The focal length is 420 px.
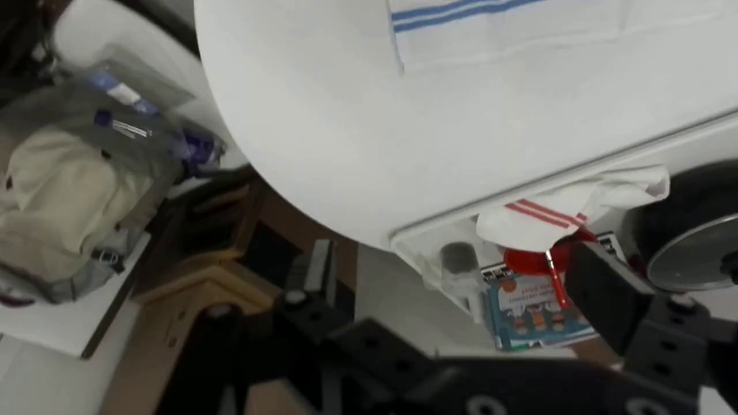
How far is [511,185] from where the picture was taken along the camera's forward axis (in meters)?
0.73

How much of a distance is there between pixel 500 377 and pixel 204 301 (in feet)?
3.18

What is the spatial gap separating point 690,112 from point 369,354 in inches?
27.54

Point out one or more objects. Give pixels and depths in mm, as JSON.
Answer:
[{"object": "towel", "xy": [461, 45], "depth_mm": 533}]

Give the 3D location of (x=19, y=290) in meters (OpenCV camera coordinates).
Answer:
(-0.649, 0.150, 0.780)

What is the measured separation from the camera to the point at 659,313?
0.364 ft

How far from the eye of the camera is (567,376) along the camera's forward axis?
9.1 centimetres

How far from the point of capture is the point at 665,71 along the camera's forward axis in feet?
1.80

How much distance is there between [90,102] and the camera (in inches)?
28.96

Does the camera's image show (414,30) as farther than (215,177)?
No

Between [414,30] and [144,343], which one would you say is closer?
[414,30]

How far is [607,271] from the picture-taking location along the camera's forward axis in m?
0.14

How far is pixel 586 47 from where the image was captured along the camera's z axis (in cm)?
52.6

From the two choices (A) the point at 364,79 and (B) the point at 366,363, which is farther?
(A) the point at 364,79

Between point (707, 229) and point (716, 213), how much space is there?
0.03 m

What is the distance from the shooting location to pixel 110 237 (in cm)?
85.8

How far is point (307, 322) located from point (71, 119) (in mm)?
819

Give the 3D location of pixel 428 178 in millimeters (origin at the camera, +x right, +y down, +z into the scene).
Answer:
(96, -52, 720)
